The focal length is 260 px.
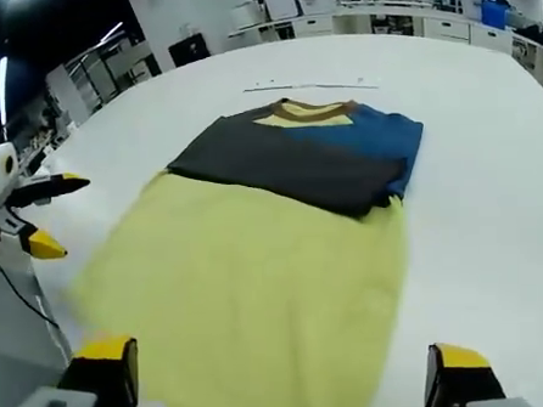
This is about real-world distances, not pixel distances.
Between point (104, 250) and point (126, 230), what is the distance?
0.140ft

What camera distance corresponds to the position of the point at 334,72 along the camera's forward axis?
504mm

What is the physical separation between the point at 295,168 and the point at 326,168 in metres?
0.036

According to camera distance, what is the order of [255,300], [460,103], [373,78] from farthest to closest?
[373,78], [460,103], [255,300]

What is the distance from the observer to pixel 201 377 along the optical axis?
0.486 ft

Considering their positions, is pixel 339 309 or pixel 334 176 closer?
pixel 339 309

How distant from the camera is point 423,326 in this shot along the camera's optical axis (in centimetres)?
13.4

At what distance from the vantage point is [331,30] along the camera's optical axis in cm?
179.6

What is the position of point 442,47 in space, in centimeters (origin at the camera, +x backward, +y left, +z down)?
(-55.9, -52.3, -50.3)

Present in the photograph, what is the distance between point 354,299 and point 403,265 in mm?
46

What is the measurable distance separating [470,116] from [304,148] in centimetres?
26.7

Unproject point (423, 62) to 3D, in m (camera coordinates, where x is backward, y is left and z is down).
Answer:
(-0.472, -0.359, -0.351)

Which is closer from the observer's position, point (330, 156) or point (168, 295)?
point (168, 295)

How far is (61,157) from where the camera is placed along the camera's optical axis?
89.3 cm

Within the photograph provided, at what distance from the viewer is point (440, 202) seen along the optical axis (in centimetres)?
19.9

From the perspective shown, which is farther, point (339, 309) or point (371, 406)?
point (339, 309)

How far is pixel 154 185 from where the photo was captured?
35.5 centimetres

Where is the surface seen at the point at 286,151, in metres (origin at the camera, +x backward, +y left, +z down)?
(-0.308, -0.018, -0.064)

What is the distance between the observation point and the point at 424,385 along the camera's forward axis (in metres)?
0.106

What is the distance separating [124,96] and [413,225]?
1697 mm

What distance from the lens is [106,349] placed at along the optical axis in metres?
0.076

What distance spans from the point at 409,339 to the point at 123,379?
160 mm

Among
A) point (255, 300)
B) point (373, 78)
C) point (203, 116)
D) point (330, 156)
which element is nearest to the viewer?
point (255, 300)
